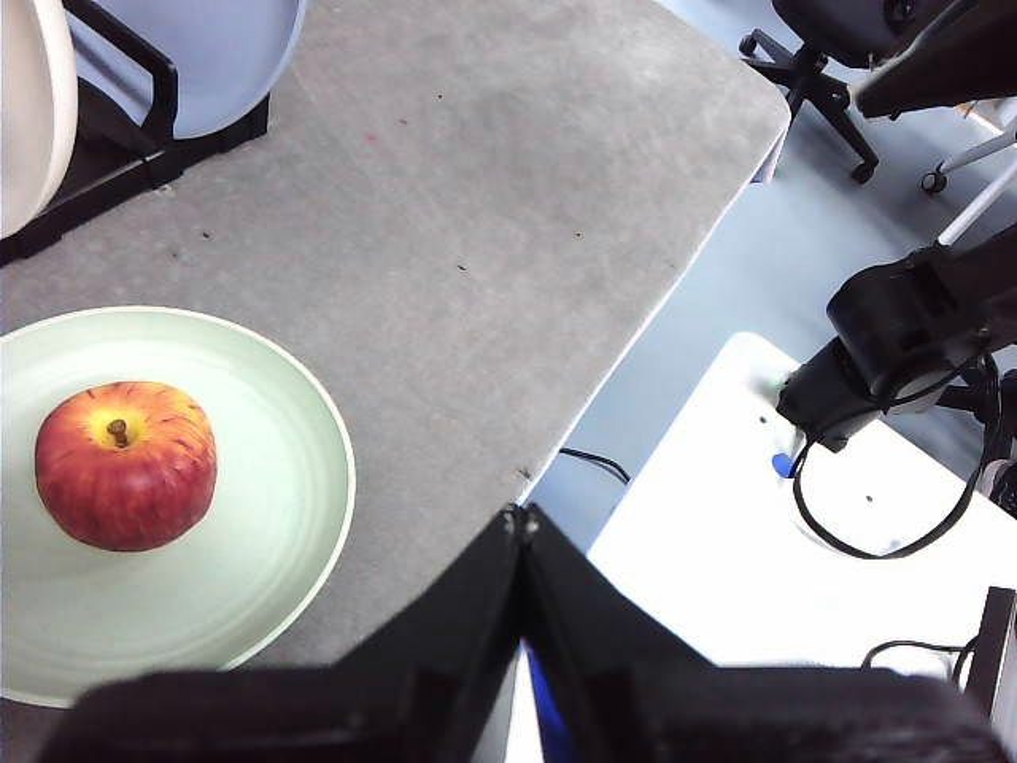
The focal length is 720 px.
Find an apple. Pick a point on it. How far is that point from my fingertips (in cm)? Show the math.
Where the fingertips would meet: pixel (520, 528), depth ≈ 13.3 cm
Apple: pixel (124, 452), depth ≈ 29.6 cm
Ahead = object depth - fingertip depth = 29.6 - 13.3 = 16.3 cm
Right of the fingertips ≈ -16.1 cm
Down from the fingertips ≈ 0.2 cm
Straight-line distance = sqrt(ahead^2 + right^2 + down^2) = sqrt(16.3^2 + (-16.1)^2 + 0.2^2) = 22.9 cm
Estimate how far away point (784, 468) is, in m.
0.499
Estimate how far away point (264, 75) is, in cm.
42.4
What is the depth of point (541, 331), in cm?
50.0
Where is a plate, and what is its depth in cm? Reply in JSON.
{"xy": [92, 615], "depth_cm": 31.8}
